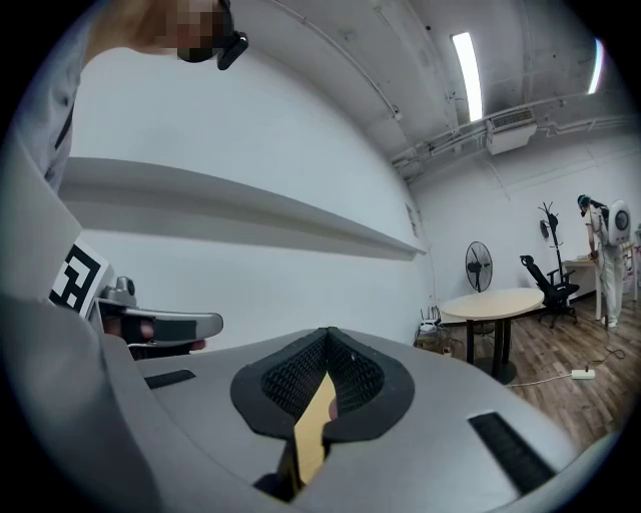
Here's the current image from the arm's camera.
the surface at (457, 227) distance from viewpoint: 219.2 cm
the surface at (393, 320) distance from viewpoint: 130.5 cm
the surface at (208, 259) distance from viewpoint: 44.5 cm
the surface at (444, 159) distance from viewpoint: 225.4 cm
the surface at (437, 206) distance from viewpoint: 245.8 cm
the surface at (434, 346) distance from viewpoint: 141.9 cm
